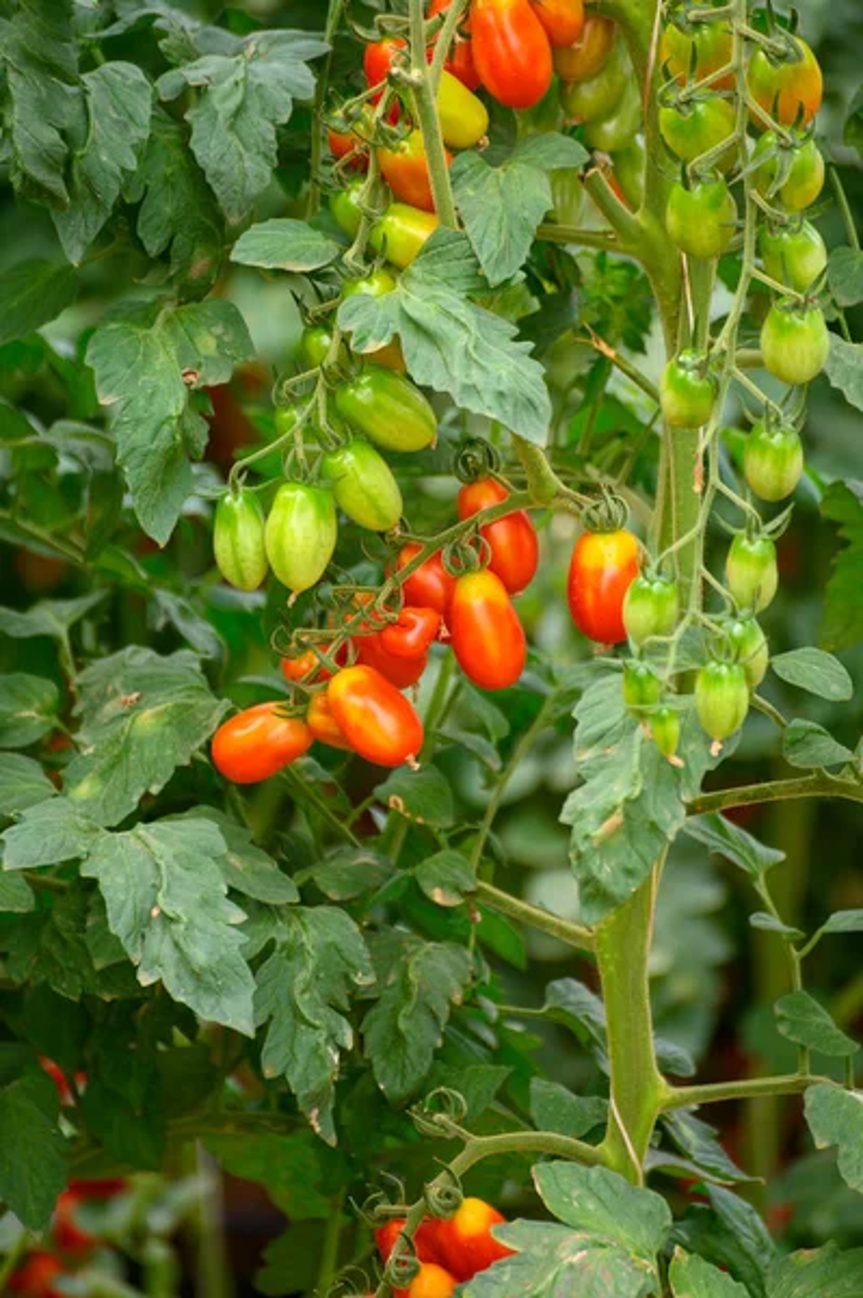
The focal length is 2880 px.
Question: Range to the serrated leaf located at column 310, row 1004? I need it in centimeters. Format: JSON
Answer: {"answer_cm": 102.4}

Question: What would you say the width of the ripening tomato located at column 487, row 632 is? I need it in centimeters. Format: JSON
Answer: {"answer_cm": 2.4}

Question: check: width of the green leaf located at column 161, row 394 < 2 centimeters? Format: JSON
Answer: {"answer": false}

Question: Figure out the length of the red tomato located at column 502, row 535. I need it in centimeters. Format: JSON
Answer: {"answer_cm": 4.2}

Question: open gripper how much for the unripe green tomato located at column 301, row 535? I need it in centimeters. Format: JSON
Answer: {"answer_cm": 2.3}

